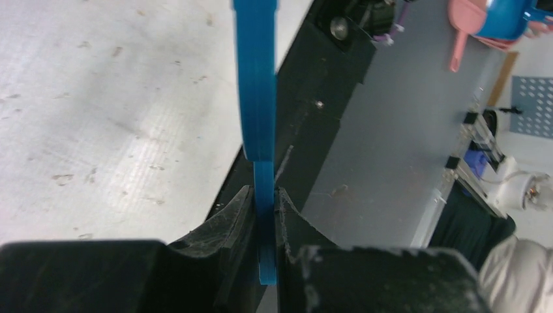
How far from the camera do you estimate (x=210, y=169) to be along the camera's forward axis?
0.327 metres

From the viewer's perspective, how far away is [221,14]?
0.975ft

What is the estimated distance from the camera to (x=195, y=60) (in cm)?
29.2

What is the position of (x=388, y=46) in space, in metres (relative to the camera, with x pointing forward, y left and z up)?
(0.459, -0.186, 0.186)

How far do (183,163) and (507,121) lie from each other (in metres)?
2.328

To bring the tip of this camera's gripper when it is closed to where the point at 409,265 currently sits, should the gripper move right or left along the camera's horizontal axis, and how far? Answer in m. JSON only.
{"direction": "right", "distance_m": 0.021}

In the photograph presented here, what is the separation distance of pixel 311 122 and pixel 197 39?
18.4 cm

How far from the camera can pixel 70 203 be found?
0.254 m

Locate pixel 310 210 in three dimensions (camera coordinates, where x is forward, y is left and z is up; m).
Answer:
(0.433, -0.055, -0.078)

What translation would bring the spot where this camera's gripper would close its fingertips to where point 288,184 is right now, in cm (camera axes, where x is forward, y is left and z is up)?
(24.5, -2.4, -1.8)

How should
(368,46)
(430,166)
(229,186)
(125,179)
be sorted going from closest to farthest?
(125,179) < (229,186) < (368,46) < (430,166)

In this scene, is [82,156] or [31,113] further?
[82,156]

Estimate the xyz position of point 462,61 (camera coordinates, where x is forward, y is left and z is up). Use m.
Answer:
(0.610, -0.409, 0.215)

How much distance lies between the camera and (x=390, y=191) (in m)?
0.554

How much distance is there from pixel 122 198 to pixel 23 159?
3.28 inches

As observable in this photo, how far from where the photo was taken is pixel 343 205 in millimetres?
477

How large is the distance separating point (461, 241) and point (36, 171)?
3.376ft

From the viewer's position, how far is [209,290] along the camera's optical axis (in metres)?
0.055

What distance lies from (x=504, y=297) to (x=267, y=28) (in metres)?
1.075

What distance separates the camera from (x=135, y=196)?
0.285 m

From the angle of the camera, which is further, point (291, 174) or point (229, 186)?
point (291, 174)

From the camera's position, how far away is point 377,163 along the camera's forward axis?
20.04 inches

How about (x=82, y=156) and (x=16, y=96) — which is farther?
(x=82, y=156)

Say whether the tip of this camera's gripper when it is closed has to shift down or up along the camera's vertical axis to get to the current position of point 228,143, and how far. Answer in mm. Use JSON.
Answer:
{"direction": "up", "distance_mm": 36}

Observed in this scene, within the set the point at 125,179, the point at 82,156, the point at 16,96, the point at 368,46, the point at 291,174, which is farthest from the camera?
the point at 368,46

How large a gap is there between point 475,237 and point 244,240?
1035mm

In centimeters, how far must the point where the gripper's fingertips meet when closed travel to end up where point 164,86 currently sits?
19.0
